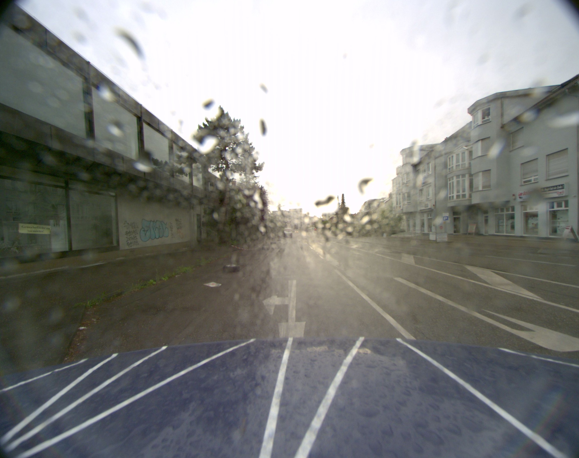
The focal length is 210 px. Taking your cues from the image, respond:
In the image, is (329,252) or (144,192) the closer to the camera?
(144,192)

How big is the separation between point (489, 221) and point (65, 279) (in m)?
29.3

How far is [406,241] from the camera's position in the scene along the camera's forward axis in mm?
21992

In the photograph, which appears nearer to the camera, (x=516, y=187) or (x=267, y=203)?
(x=516, y=187)

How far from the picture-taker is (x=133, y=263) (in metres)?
9.72

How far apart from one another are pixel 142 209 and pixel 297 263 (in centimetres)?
911

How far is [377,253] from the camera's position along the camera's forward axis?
12768mm

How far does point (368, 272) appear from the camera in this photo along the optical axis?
7781 mm

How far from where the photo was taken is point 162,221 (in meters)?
13.5

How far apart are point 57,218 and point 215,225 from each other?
546 inches

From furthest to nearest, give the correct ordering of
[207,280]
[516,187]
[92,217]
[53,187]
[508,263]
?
[516,187] → [92,217] → [508,263] → [53,187] → [207,280]

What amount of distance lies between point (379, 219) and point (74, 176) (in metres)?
50.0

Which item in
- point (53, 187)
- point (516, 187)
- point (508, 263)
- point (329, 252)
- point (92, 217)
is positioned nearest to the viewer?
point (53, 187)

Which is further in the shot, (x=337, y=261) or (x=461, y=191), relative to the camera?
(x=461, y=191)

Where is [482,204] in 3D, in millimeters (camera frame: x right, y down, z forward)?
(18117, -2248, 19567)

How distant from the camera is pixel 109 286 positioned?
19.7 ft

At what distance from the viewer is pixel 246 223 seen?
24.3 m

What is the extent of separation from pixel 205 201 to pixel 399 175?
29.0m

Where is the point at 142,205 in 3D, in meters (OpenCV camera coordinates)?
(-8.17, -1.28, 11.85)

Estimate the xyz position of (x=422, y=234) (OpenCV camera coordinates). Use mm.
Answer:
(17394, 787, 27248)

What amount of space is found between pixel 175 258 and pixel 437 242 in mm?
19805

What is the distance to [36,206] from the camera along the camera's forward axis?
638 inches

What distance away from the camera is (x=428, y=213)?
25915mm
